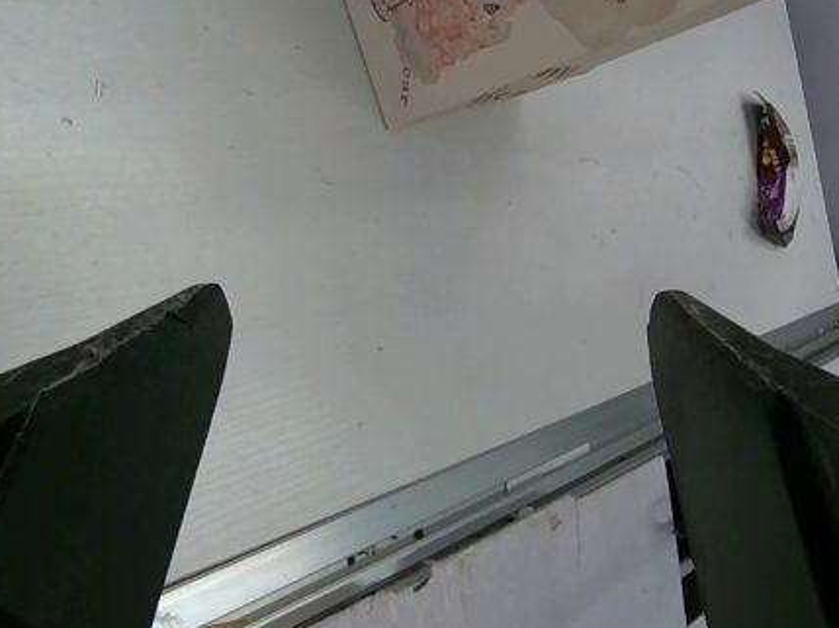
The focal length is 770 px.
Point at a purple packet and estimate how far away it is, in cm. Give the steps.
Position in the image: (775, 143)
Endpoints: (774, 107), (779, 244)
Size in pixels = sqrt((779 - 774)**2 + (244 - 107)**2) = 137 px
True size ~ 11.5 cm
Distance from the camera = focal length * true size / size in pixels = 770 * 11.5 / 137 = 64.6 cm
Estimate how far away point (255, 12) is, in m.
0.37
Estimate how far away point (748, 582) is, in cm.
9.7
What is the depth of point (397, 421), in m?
0.39
